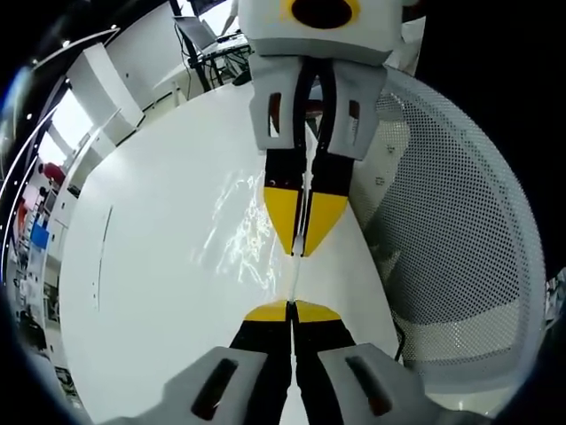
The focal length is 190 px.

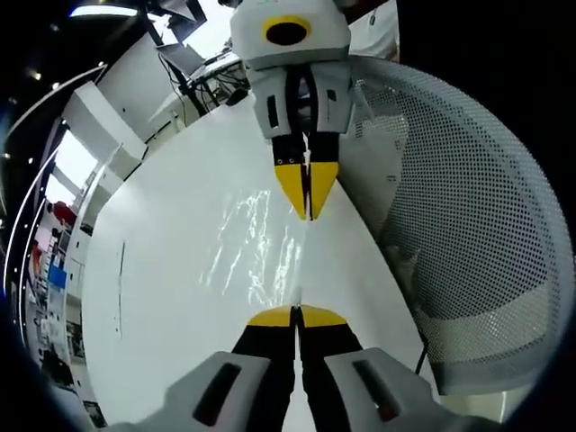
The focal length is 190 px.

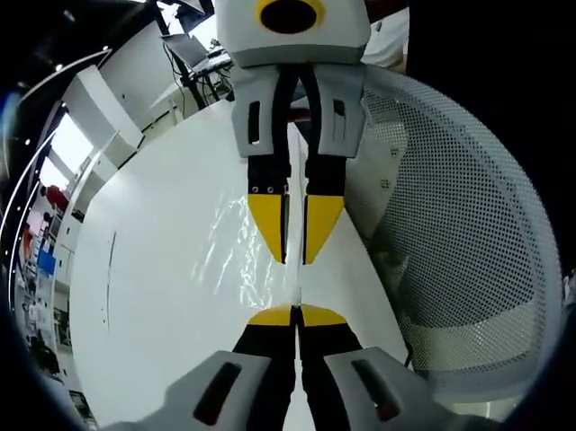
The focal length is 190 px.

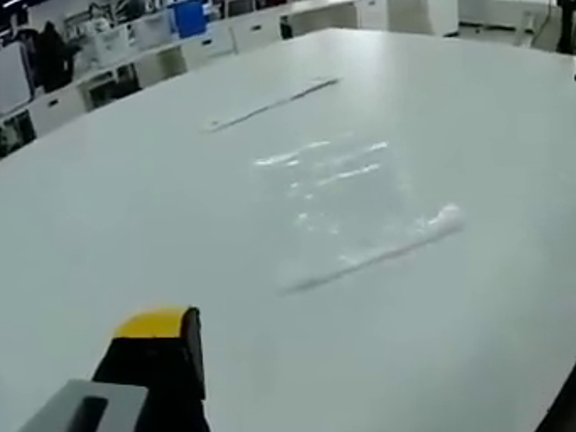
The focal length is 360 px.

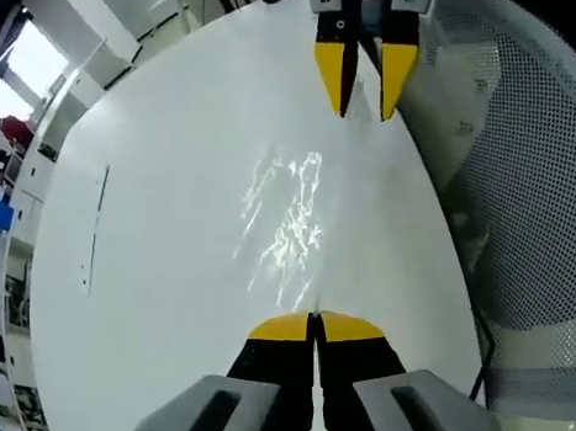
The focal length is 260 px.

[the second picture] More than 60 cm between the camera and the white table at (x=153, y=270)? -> No.
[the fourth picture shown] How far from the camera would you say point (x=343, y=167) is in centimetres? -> 41.0
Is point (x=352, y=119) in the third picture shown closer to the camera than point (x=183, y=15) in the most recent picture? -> Yes.
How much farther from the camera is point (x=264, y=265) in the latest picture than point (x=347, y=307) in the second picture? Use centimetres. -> 8.7
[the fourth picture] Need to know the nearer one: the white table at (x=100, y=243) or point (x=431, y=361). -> point (x=431, y=361)
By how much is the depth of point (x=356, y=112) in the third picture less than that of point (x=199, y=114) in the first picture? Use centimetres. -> 39.3
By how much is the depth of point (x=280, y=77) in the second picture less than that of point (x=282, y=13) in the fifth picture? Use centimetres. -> 35.0
